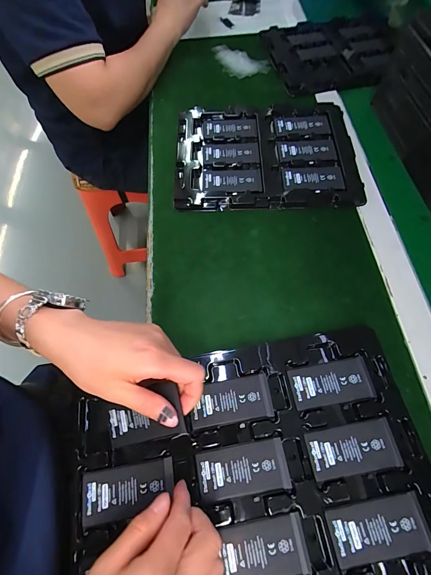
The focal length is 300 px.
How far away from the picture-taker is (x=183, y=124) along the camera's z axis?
1.688ft

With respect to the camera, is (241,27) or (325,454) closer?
(325,454)

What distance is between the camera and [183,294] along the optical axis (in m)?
0.381

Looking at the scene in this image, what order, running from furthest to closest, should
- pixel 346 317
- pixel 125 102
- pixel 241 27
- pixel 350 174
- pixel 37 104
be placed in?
pixel 241 27 > pixel 37 104 > pixel 125 102 > pixel 350 174 > pixel 346 317

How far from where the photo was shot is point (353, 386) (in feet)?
1.038

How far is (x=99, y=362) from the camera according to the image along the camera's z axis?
0.245 meters

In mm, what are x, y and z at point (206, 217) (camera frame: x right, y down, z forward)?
(-13, -99, 428)

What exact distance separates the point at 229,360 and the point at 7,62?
0.635 metres

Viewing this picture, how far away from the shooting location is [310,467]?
28.6 cm

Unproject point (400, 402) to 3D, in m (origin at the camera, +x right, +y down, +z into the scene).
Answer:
(0.186, 0.115, 0.301)

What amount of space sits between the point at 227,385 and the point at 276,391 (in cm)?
5.2

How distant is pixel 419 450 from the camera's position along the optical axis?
285mm

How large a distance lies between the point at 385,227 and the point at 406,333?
153mm

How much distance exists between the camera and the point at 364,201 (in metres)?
0.430

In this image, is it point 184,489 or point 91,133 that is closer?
point 184,489

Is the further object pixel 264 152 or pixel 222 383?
pixel 264 152

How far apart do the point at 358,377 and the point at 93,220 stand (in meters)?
0.964

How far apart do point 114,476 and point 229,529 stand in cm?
11.6

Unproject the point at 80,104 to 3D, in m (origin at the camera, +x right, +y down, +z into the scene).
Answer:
(-0.212, -0.287, 0.471)

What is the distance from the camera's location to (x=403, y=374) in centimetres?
32.9

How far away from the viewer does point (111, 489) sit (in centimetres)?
28.3

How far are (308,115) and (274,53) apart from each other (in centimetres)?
19.5

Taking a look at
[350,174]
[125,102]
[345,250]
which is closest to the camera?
[345,250]
